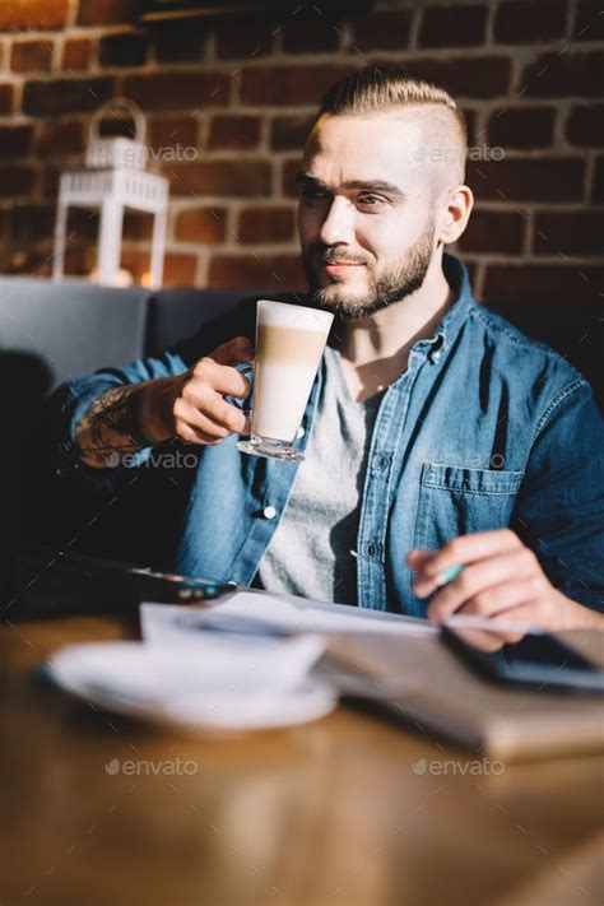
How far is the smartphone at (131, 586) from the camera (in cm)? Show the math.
Edge pixels: (5, 587), (236, 588)
True size parallel to the image plane ≈ 23.4 cm
Size in the image = √((236 - 5)² + (588 - 587)²) = 231 px
Focal length ≈ 860 px
Distance from the camera = focal length × true size / size in the image = 860 × 23.4 / 231 = 87.1 cm
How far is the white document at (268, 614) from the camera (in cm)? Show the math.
Edge pixels: (141, 625), (425, 623)
True size parallel to the image plane ≈ 25.9 cm
Size in the image = √((425 - 141)² + (625 - 623)²) = 284 px
Distance from the camera = focal length × true size / size in the image = 860 × 25.9 / 284 = 78.4 cm
